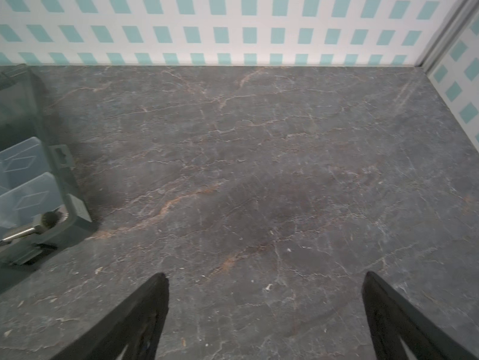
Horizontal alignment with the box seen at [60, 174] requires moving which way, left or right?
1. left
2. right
1.
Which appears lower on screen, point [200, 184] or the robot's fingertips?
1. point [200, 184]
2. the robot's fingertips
2.
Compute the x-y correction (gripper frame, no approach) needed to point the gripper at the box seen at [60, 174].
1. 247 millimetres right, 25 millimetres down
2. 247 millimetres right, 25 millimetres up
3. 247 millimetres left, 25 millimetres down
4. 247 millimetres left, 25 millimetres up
3.
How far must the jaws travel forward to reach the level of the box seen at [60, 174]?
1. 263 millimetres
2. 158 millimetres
2.
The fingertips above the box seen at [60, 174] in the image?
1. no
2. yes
1.
